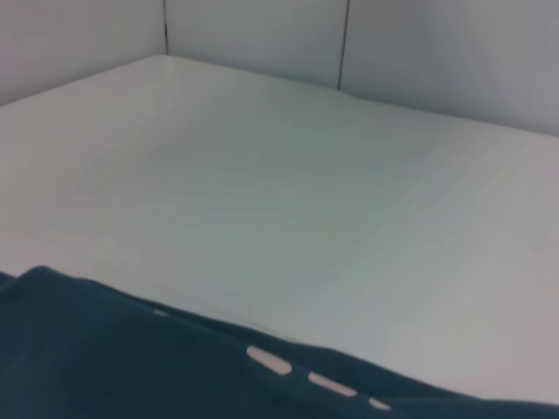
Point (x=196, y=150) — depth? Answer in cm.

Looks like 69.3 cm.

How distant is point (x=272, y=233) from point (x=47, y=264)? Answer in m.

Best guess: 0.207 m.

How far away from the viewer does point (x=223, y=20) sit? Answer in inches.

38.6 in, roughly.

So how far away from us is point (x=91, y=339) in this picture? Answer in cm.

About 39.5 cm from the camera.

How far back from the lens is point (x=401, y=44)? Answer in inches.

I'd say 33.1 in.

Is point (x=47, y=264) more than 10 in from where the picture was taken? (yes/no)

Yes

